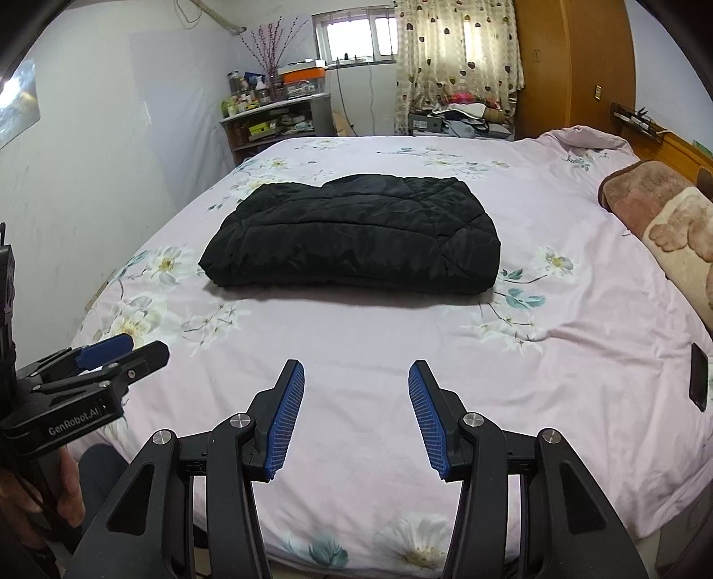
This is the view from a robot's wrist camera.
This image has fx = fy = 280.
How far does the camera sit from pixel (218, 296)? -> About 17.7 inches.
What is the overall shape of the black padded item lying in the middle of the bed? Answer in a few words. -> Roughly rectangular
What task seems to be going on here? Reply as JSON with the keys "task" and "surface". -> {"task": "folding or handling a black padded item", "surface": "bed"}
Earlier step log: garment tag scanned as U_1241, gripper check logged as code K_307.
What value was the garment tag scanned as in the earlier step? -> The garment tag was scanned as U_1241.
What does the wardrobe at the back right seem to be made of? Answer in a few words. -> Brown wood
